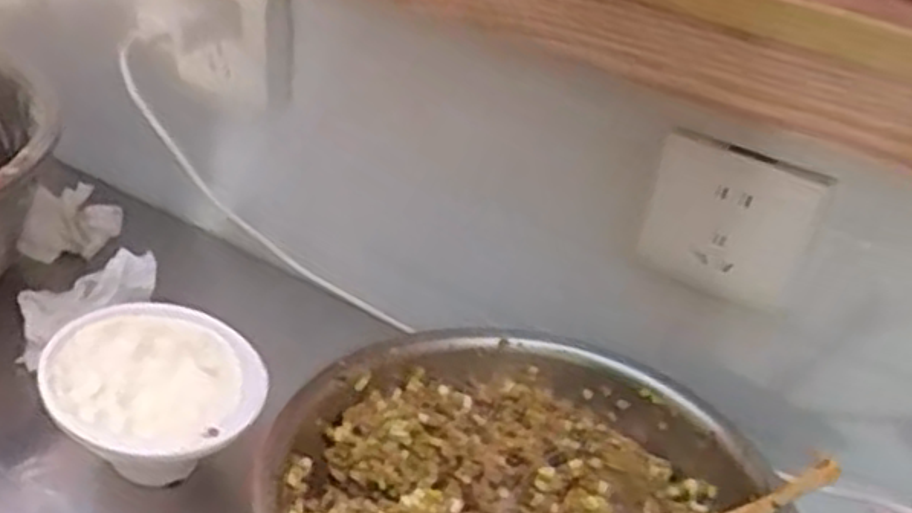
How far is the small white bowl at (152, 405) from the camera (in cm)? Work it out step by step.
Edge pixels: (37, 385), (270, 385)
Actual span: about 13.5 cm
Span in pixels = 270 - 37 = 233 px
Focal length: about 1010 px
Depth = focal length * actual span / span in pixels = 1010 * 13.5 / 233 = 58.5 cm
